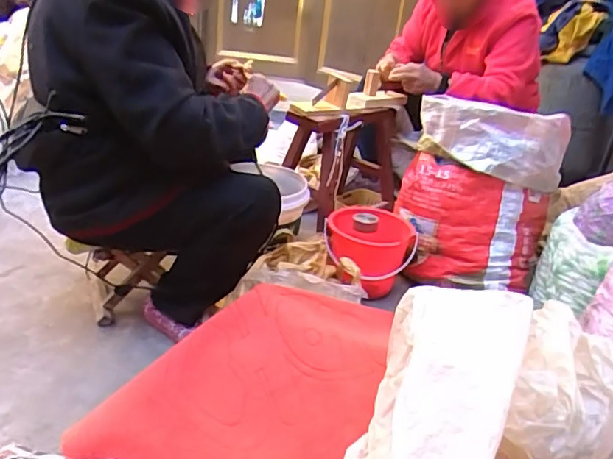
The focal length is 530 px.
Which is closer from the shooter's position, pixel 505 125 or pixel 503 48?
pixel 505 125

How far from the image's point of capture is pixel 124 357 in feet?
3.504

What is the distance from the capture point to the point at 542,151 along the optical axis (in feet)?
4.489

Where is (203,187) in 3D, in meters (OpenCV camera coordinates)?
(-0.190, -0.078, 0.970)

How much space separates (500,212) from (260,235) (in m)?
0.680

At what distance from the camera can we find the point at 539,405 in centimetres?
61.2

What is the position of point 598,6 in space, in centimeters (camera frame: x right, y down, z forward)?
(111.3, -85.2, 210.4)

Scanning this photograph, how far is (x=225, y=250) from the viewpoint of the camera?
40.97 inches

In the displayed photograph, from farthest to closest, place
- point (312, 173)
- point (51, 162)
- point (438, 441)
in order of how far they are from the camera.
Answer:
point (312, 173) → point (51, 162) → point (438, 441)

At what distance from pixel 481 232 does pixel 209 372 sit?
0.797 meters

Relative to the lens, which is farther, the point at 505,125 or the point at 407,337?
the point at 505,125

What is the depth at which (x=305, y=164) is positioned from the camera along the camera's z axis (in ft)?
6.074

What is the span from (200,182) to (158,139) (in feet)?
0.357

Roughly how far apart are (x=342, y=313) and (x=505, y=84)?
0.878 meters

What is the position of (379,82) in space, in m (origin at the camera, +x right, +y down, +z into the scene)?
(0.215, -0.434, 1.587)

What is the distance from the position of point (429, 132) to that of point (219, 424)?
3.056ft

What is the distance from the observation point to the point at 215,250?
3.419ft

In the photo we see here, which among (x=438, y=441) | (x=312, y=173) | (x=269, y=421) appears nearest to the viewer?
(x=438, y=441)

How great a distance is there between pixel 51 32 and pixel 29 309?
2.039 feet

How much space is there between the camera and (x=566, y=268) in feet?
4.244

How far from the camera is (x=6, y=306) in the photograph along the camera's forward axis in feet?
3.846

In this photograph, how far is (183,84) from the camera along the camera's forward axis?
0.901 metres

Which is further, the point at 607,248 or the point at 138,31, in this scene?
the point at 607,248
